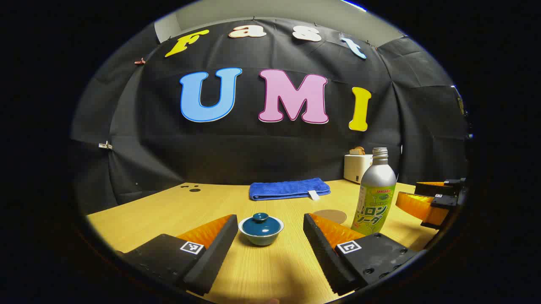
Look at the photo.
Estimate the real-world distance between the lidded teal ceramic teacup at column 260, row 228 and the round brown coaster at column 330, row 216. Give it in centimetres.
Around 20.9 centimetres
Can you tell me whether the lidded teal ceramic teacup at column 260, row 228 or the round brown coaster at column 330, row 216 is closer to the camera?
The lidded teal ceramic teacup
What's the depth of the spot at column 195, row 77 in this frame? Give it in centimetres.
Around 51.8 centimetres
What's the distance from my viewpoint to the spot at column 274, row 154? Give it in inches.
Around 27.1 inches
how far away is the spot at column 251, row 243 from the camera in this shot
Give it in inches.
Around 8.2 inches
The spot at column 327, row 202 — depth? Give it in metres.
Around 0.426 metres
